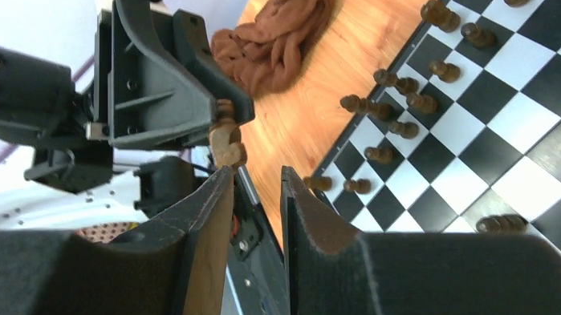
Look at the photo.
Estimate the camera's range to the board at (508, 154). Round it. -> 24 cm
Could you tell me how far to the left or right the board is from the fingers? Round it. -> 17 cm right
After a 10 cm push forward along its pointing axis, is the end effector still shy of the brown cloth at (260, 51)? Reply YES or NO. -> YES
